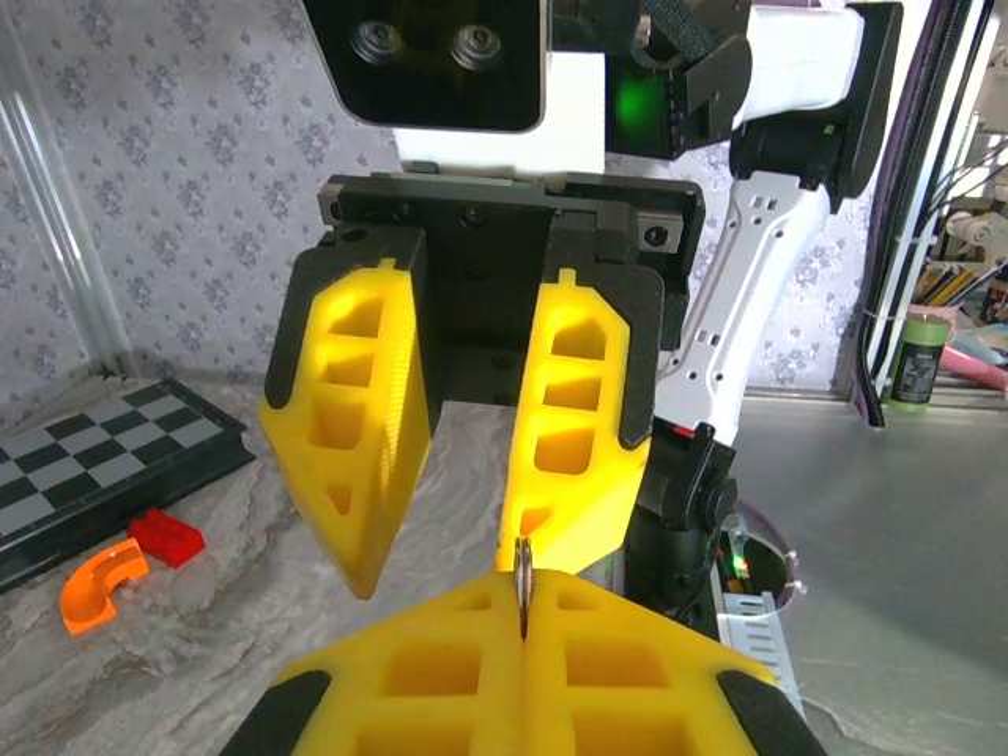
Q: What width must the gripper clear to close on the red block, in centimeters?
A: About 3.6 cm
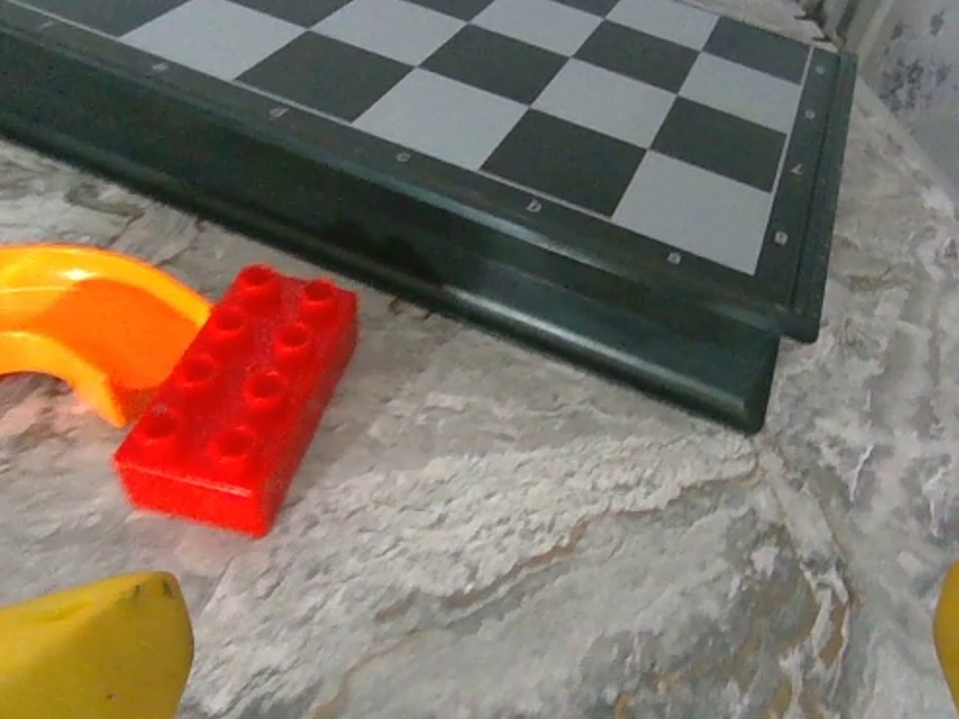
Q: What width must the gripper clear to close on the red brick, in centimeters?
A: About 3.4 cm
